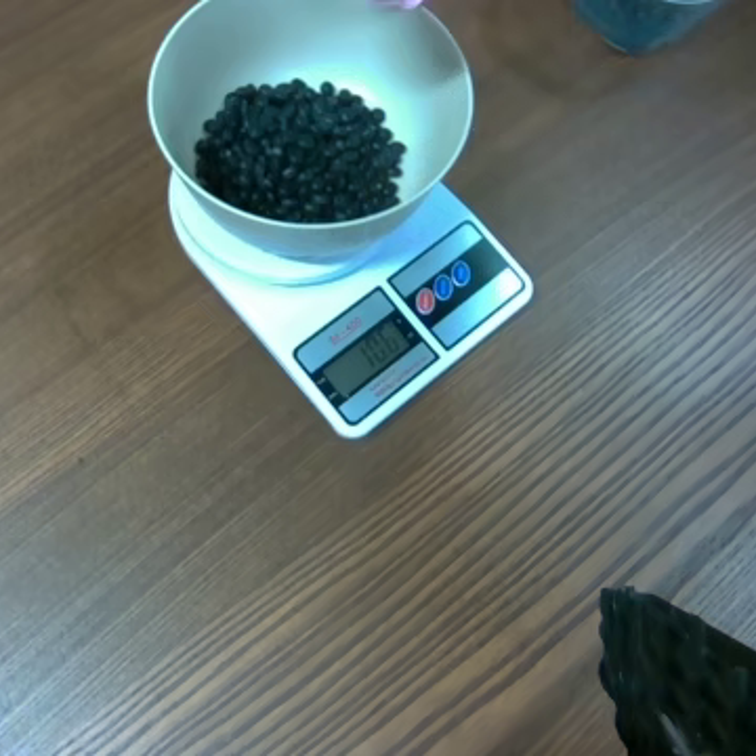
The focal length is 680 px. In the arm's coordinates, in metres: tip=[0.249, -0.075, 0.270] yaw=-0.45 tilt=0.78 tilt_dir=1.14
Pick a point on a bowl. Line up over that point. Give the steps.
Bowl: pixel (370, 49)
Spot straight below the gripper: (307, 614)
Error right in the picture ≈ 0.037 m
Error up in the picture ≈ 0.315 m
Picture right, in the arm's axes = (cos(yaw), sin(yaw)) = (cos(-0.45), sin(-0.45)) = (0.900, -0.435)
Picture up, in the arm's axes = (-sin(yaw), cos(yaw)) = (0.435, 0.900)
Move = error right * picture right + error up * picture up = 0.037 * (0.900, -0.435) + 0.315 * (0.435, 0.900) = (0.170, 0.267) m
Target = tip + move = (0.249, -0.075) + (0.170, 0.267) = (0.419, 0.192) m
Distance to move = sqrt(0.170^2 + 0.267^2) = 0.317 m
Already lined up (within 0.02 m)? 0.317 >= 0.02, so no
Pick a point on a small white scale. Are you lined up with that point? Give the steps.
Small white scale: pixel (366, 324)
Spot straight below the gripper: (307, 614)
Error right in the picture ≈ 0.033 m
Error up in the picture ≈ 0.158 m
Picture right, in the arm's axes = (cos(yaw), sin(yaw)) = (cos(-0.45), sin(-0.45)) = (0.900, -0.435)
Picture up, in the arm's axes = (-sin(yaw), cos(yaw)) = (0.435, 0.900)
Move = error right * picture right + error up * picture up = 0.033 * (0.900, -0.435) + 0.158 * (0.435, 0.900) = (0.098, 0.128) m
Target = tip + move = (0.249, -0.075) + (0.098, 0.128) = (0.347, 0.053) m
Distance to move = sqrt(0.098^2 + 0.128^2) = 0.161 m
Lined up (within 0.02 m)? 0.161 >= 0.02, so no
